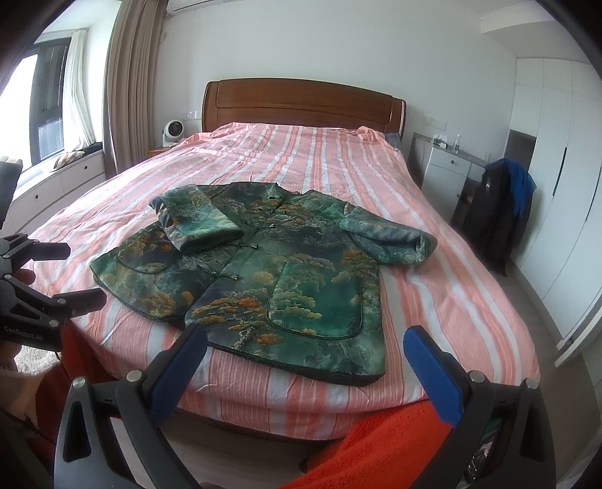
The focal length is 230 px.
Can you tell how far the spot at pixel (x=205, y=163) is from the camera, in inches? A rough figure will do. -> It's about 41 in away.
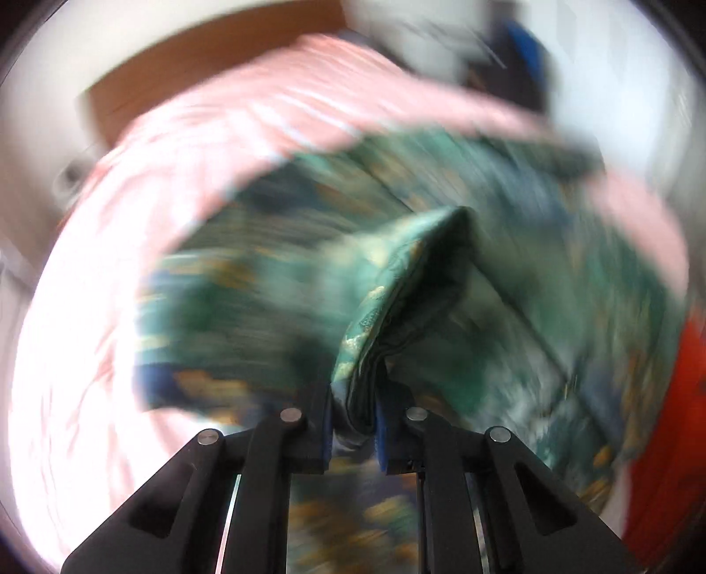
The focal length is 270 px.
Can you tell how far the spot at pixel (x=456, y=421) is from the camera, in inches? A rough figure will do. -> It's about 6 in away.
